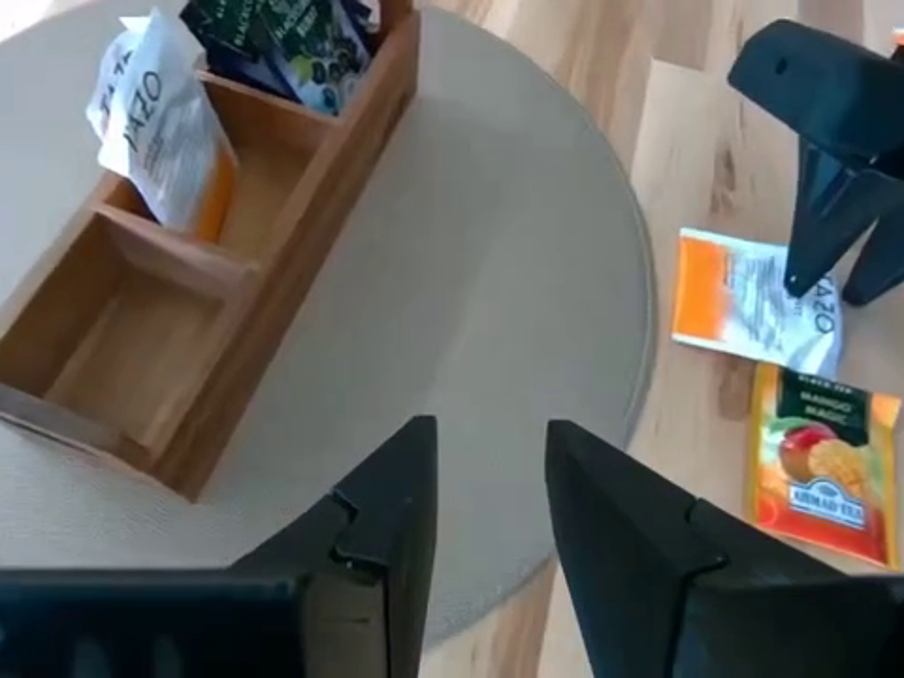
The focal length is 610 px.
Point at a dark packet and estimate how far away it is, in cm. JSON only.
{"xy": [285, 46], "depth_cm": 26.3}
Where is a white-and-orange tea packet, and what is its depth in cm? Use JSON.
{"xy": [737, 317], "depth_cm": 29.1}
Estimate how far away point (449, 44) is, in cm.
35.6
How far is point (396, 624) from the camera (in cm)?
6.3
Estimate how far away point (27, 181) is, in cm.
29.3
